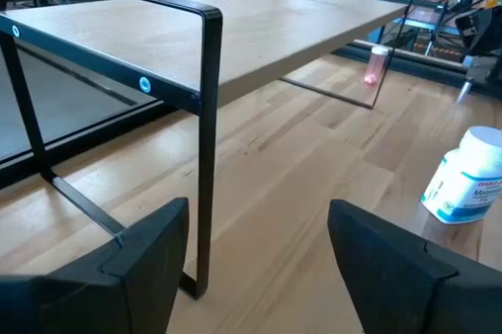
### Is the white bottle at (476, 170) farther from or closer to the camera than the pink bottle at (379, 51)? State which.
Closer

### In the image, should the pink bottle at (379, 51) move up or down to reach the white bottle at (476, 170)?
Down

